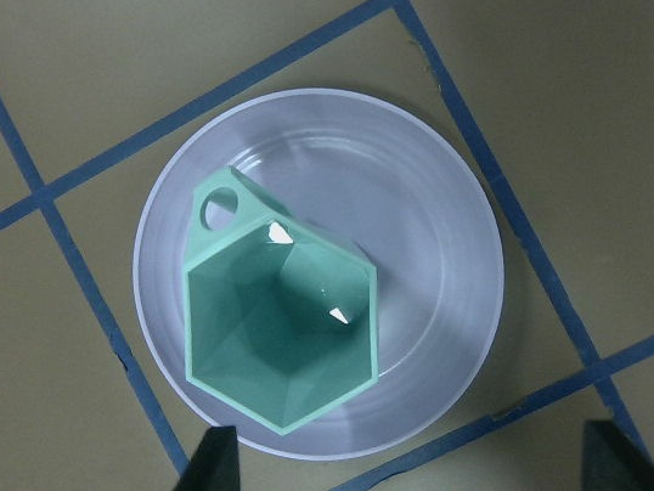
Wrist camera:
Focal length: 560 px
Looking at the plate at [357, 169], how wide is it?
About 19.8 cm, judging by the image.

